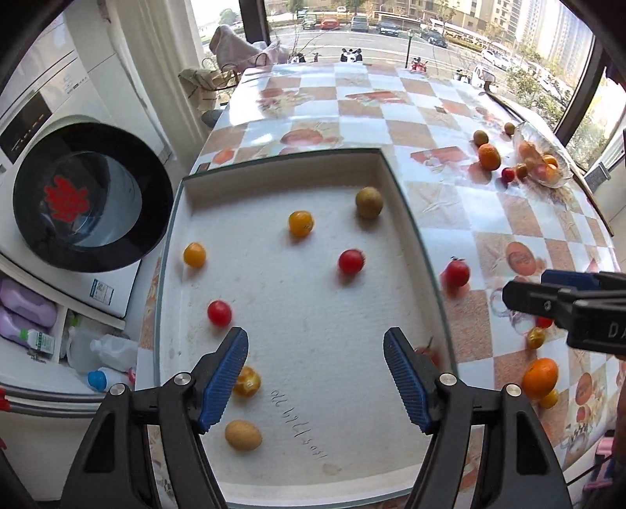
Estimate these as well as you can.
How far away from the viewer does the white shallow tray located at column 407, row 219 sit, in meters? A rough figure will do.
0.19
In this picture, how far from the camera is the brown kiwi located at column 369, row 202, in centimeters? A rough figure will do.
20
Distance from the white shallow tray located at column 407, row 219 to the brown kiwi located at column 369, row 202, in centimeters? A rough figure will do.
4
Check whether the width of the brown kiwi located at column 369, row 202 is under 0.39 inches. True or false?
False
